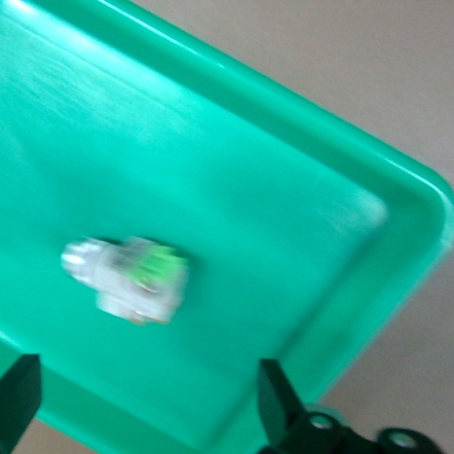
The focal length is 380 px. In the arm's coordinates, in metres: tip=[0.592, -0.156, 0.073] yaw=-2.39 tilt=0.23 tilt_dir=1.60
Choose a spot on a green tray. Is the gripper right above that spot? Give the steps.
Green tray: pixel (26, 129)
Going straight down, the gripper lands at: (176, 304)
Error right in the picture ≈ -0.086 m
Error up in the picture ≈ 0.109 m
Picture right, in the arm's axes = (cos(yaw), sin(yaw)) = (cos(-2.39), sin(-2.39)) = (-0.731, -0.683)
Picture up, in the arm's axes = (-sin(yaw), cos(yaw)) = (0.683, -0.731)
Move = error right · picture right + error up · picture up = -0.086 · (-0.731, -0.683) + 0.109 · (0.683, -0.731) = (0.137, -0.021) m
Target = tip + move = (0.592, -0.156) + (0.137, -0.021) = (0.729, -0.177) m
Distance to move = √(0.137² + (-0.021)²) = 0.139 m
Lined up (within 0.02 m)? 0.139 ≥ 0.02, so no
